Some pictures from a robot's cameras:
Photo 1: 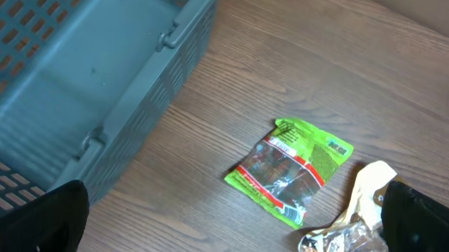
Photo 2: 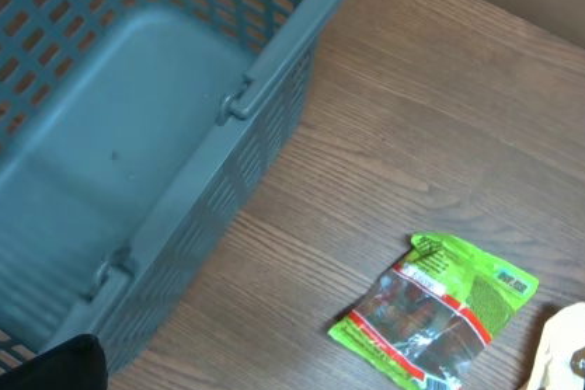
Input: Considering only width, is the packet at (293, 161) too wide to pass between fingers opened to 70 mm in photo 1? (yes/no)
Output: yes
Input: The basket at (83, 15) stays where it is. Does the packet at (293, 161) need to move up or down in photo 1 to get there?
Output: up
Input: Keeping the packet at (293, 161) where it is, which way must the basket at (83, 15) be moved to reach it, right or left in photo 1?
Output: right
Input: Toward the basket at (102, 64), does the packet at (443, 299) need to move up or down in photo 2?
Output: up
